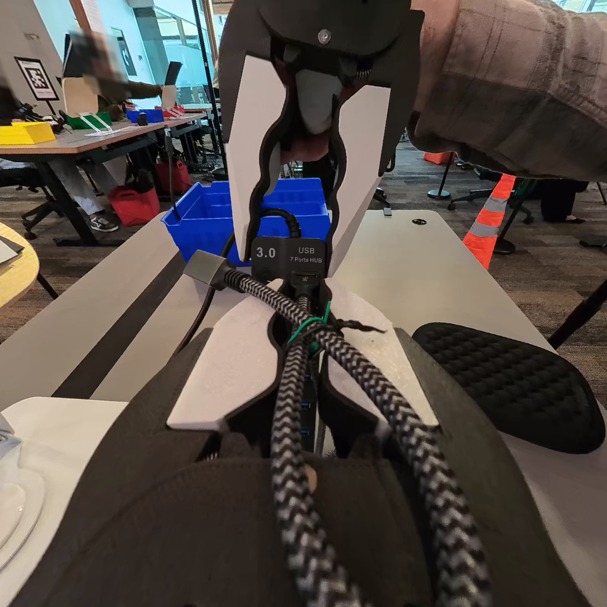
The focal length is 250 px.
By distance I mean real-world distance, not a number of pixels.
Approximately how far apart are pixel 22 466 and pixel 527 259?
2.543 m

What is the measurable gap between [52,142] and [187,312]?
231.6cm

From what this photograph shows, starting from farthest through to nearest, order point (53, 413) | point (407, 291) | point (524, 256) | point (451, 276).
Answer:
point (524, 256) > point (451, 276) > point (407, 291) > point (53, 413)

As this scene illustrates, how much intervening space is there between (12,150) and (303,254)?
8.254 feet

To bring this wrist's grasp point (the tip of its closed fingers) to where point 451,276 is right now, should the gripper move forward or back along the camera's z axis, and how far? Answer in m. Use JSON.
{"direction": "forward", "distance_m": 0.315}

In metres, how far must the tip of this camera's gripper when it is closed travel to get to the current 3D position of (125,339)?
0.341

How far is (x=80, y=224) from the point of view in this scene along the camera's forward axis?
79.36 inches

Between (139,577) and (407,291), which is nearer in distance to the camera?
(139,577)

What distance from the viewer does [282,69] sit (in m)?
0.140

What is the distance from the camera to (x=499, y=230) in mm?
2207

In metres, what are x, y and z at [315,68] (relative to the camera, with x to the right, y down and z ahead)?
(0.007, -0.126, 0.136)

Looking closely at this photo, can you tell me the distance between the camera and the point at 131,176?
2.925 meters

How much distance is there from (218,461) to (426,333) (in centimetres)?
33.6

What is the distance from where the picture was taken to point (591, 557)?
0.622ft

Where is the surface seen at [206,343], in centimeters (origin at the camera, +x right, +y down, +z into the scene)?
(-3.3, 1.4, 8.6)

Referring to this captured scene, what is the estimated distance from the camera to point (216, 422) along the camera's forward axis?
0.063 metres

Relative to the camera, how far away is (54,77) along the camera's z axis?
454.0 centimetres

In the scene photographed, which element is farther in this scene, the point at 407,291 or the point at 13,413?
the point at 407,291

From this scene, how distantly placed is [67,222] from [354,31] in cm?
341.2

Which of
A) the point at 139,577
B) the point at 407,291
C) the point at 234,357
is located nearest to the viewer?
the point at 139,577

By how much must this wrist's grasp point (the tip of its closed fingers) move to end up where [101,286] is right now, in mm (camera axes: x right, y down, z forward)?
(-365, -19, 317)

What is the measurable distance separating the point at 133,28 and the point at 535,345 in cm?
789.0

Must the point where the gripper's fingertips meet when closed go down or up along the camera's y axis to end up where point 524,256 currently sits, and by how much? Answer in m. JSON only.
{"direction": "up", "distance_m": 0.336}

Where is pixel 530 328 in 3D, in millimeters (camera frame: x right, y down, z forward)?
(321, 36, 360)

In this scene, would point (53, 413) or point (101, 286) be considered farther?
point (101, 286)

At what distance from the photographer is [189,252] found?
0.470 metres

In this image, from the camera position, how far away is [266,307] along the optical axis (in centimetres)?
10.4
